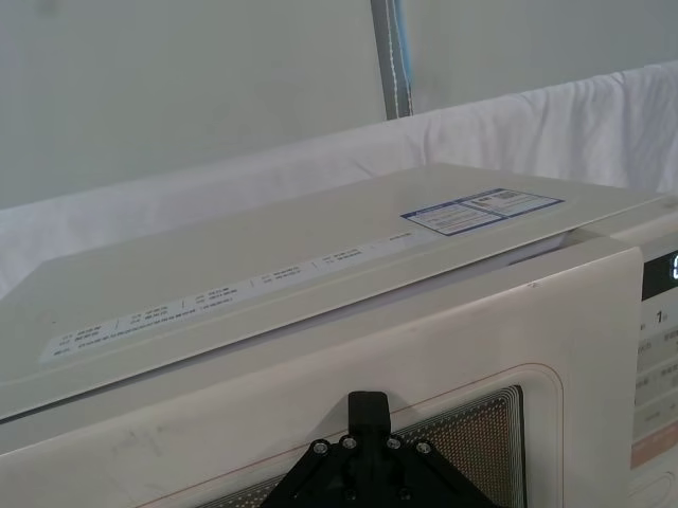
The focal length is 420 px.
the surface at column 325, row 422 camera range: 7 inches
closer one (the surface at column 498, row 384, the surface at column 25, row 68): The surface at column 498, row 384
farther item, the surface at column 379, row 369 vs the surface at column 491, row 20: The surface at column 491, row 20
est. distance the surface at column 379, row 369 to the surface at column 491, row 20: 33 inches
camera proximity the surface at column 658, row 305 vs the surface at column 84, row 479: The surface at column 84, row 479
